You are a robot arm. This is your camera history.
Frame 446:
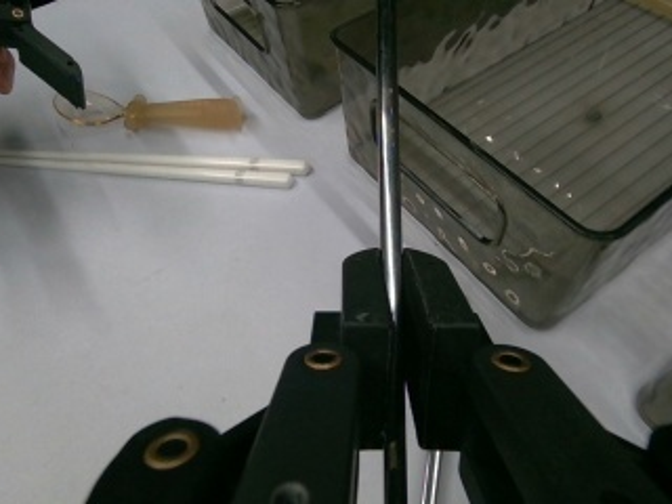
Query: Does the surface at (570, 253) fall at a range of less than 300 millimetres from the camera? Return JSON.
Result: {"answer": true}
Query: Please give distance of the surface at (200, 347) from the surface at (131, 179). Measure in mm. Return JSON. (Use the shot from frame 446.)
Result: {"answer_mm": 129}
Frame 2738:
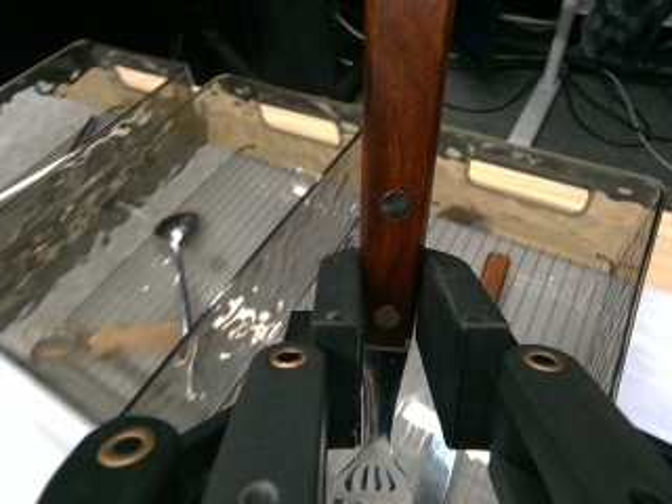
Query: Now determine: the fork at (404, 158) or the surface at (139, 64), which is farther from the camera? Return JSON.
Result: {"answer": "surface at (139, 64)"}
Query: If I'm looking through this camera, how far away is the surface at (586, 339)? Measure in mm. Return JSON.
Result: {"answer_mm": 286}
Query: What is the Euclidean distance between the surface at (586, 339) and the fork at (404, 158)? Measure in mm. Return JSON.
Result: {"answer_mm": 263}
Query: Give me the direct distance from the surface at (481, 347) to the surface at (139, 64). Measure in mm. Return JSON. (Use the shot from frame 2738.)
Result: {"answer_mm": 467}
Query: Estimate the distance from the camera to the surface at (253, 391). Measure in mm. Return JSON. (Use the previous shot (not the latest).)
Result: {"answer_mm": 201}
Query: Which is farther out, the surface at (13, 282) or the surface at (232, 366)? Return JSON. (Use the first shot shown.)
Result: {"answer": "surface at (13, 282)"}
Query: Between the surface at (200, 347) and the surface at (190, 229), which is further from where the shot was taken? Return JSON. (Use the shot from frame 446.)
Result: {"answer": "surface at (190, 229)"}
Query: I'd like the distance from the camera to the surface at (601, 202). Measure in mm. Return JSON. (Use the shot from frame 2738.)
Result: {"answer_mm": 290}
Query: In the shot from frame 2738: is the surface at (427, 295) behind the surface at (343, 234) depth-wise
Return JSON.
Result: {"answer": false}
